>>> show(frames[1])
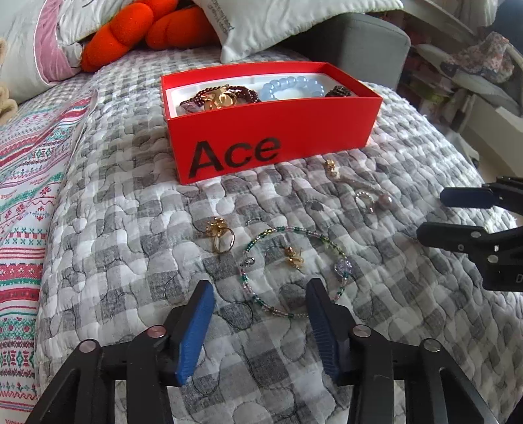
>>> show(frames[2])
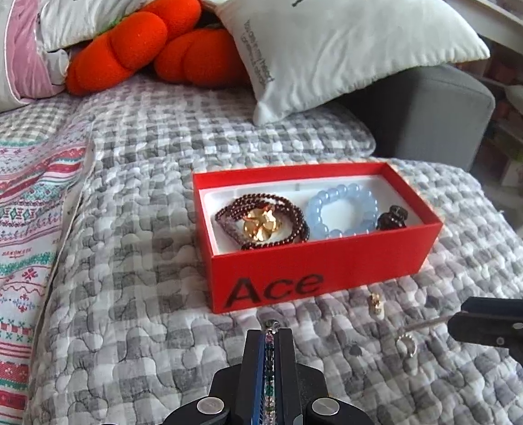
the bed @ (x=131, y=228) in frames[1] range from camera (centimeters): 14.5
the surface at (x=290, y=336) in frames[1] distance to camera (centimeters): 11.2
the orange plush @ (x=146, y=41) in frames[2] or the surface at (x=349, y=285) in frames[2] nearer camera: surface at (x=349, y=285) in frames[2]
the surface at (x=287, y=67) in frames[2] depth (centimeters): 46.7
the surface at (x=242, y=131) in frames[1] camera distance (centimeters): 15.9
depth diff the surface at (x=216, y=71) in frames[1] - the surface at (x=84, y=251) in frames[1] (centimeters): 6.3
